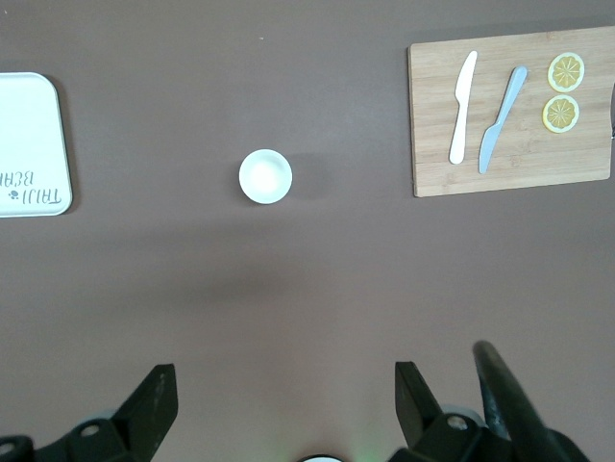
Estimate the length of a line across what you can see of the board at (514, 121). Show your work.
Actual size ≈ 23.9 cm
Endpoints: (507, 36), (521, 186)
Apparent size = √((521 − 507)² + (186 − 36)²) = 151 px
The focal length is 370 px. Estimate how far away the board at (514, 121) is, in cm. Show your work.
Depth = focal length × actual size ÷ apparent size = 370 × 23.9 ÷ 151 = 58.6 cm
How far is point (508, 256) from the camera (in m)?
0.650
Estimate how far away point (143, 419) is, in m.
0.120
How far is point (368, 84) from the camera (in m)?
0.592
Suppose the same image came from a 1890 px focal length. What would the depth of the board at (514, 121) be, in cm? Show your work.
Depth = focal length × actual size ÷ apparent size = 1890 × 23.9 ÷ 151 = 299.1 cm
